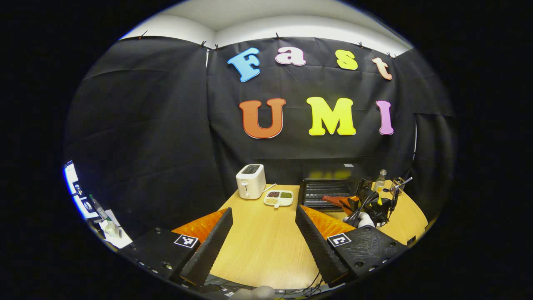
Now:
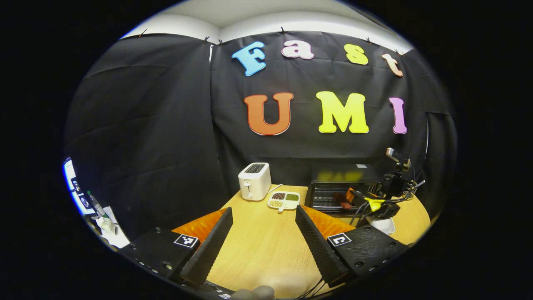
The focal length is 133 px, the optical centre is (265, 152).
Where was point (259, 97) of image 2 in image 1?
[253, 102]
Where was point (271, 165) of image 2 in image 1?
[265, 166]
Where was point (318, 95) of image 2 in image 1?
[308, 100]
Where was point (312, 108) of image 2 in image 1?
[303, 112]
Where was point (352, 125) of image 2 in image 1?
[340, 128]
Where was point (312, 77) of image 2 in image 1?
[303, 83]
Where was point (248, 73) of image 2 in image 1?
[243, 79]
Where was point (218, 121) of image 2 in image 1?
[214, 125]
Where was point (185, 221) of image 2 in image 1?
[185, 222]
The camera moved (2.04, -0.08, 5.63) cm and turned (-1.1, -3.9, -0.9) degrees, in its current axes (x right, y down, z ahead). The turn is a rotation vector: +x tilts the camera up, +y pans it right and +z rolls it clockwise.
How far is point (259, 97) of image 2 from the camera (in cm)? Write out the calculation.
Match in image 1: (253, 102)
Lens distortion: too large to triangulate
Depth by eye ≈ 76.3 cm
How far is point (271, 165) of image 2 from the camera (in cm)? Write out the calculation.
Match in image 1: (265, 166)
Lens distortion: small
Without the rotation = (265, 166) rotated by (1.1, 3.9, 0.9) degrees = (274, 164)
Shift in x = 274 − 271 = 3 px, too small to triangulate
Depth by eye ≈ 81.0 cm
